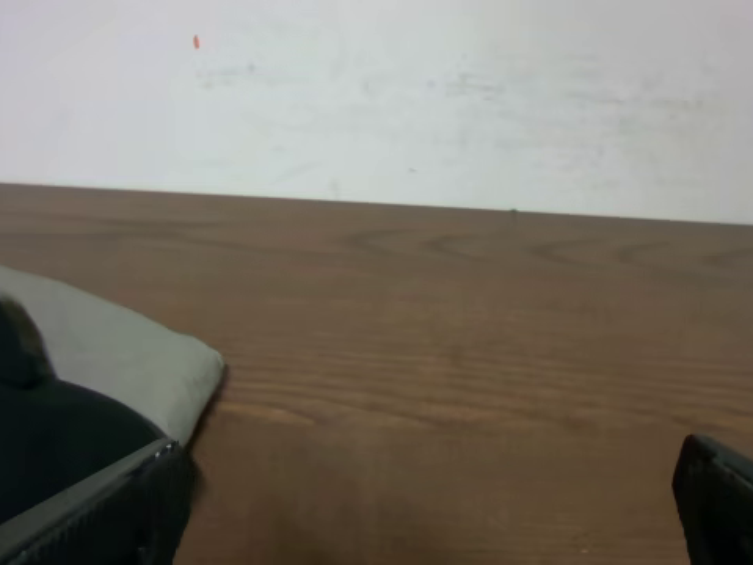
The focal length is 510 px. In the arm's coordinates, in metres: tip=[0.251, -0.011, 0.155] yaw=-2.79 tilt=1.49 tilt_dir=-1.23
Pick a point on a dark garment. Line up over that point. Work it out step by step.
Dark garment: at (22, 432)
Where the gripper would land: below the picture
Offset right in the picture ≈ -0.147 m
Offset up in the picture ≈ 0.073 m
Picture right, in the arm's axes = (cos(yaw), sin(yaw)) = (cos(-2.79), sin(-2.79)) = (-0.939, -0.344)
Picture up, in the arm's axes = (-sin(yaw), cos(yaw)) = (0.344, -0.939)
Move = offset right * picture right + offset up * picture up = -0.147 * (-0.939, -0.344) + 0.073 * (0.344, -0.939) = (0.163, -0.018) m
Goal = tip + move = (0.251, -0.011) + (0.163, -0.018) = (0.414, -0.029) m
Distance to move = sqrt(0.163^2 + (-0.018)^2) = 0.164 m
Lined up before moving (within 0.02 m)? 0.164 >= 0.02, so no
